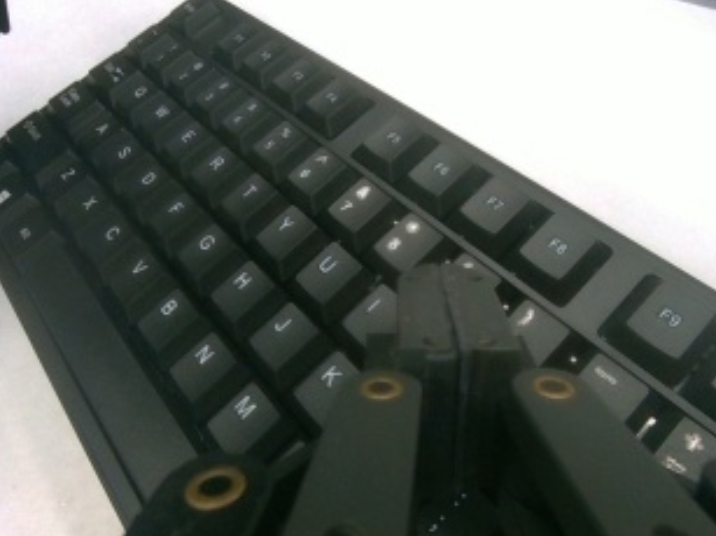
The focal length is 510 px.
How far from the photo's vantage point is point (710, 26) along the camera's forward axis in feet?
0.551

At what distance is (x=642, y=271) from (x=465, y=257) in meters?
0.040

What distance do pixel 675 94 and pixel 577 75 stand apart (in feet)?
0.105

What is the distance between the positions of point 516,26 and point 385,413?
0.586ft

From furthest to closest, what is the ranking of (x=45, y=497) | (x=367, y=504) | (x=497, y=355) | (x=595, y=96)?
(x=595, y=96) → (x=45, y=497) → (x=497, y=355) → (x=367, y=504)

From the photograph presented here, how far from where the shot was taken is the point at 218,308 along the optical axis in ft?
0.436

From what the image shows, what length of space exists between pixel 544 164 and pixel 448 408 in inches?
4.19

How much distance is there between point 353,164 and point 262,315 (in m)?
0.052

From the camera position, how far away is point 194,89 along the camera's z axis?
184 millimetres

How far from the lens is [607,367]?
99 millimetres

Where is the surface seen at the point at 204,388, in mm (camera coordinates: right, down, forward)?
(-36, 29, 122)

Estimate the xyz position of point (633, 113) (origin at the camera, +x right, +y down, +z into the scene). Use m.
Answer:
(0.089, -0.050, 0.157)

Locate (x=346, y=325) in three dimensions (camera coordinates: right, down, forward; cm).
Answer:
(-0.3, 1.3, 12.0)

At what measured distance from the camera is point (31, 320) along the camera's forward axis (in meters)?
0.156

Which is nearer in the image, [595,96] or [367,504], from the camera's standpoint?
[367,504]

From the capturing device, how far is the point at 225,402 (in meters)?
0.120

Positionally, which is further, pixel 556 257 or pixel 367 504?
pixel 556 257

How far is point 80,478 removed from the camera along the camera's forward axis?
141 mm

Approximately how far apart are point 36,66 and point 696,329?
0.981ft

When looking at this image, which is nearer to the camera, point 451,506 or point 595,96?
point 451,506

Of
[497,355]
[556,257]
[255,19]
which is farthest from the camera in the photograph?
[255,19]

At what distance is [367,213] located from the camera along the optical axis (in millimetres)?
134

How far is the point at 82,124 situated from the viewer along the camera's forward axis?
19.1 cm
